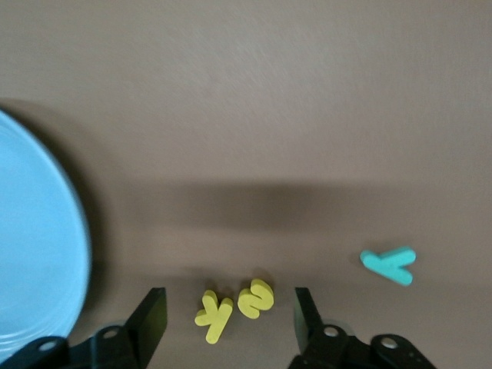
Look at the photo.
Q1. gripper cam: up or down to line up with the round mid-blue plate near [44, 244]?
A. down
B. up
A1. B

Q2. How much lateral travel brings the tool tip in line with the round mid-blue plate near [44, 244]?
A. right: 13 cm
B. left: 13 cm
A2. B

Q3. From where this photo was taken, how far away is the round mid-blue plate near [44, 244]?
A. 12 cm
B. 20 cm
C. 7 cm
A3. B

